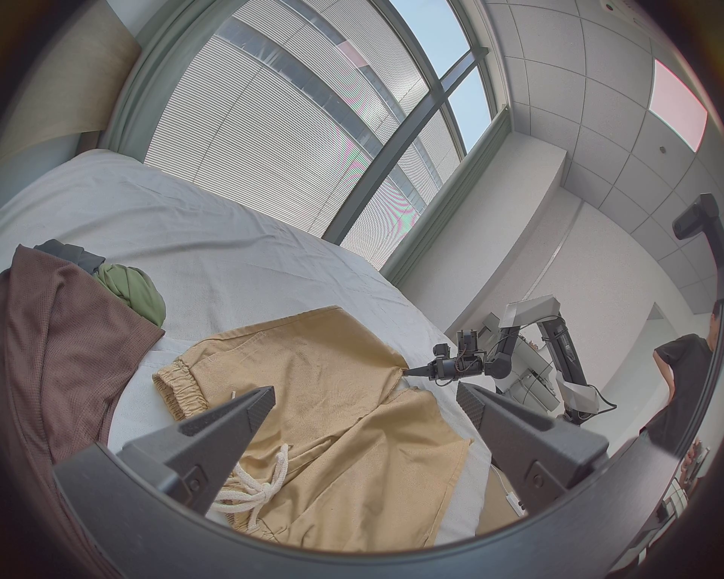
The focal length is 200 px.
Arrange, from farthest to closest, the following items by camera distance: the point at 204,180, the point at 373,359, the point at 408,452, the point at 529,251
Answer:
1. the point at 529,251
2. the point at 204,180
3. the point at 373,359
4. the point at 408,452

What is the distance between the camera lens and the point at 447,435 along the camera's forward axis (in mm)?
358

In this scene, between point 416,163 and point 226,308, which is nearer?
point 226,308

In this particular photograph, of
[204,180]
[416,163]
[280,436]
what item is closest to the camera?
[280,436]

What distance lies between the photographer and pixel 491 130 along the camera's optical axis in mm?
1572

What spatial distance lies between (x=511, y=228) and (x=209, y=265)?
250.2 centimetres

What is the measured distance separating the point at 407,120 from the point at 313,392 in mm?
1907

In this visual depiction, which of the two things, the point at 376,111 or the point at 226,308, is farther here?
the point at 376,111

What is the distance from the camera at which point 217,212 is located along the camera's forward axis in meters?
0.608

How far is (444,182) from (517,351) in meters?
2.220

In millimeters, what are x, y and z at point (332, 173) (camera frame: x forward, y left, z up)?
(1277, 206, 851)

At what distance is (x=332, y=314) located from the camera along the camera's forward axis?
1.485ft

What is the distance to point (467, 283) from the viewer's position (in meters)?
1.985

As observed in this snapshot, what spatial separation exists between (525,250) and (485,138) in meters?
1.557

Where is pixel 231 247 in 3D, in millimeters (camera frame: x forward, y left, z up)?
(481, 366, 124)

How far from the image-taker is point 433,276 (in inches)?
85.95

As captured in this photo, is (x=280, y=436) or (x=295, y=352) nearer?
(x=280, y=436)

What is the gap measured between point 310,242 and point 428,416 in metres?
0.996

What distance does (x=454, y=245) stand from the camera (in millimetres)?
2091

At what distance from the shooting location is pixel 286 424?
21.5cm

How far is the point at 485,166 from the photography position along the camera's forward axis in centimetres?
188.8

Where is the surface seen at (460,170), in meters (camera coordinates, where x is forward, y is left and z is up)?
(1.747, -1.060, 1.294)

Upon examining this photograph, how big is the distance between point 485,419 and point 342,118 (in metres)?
1.561
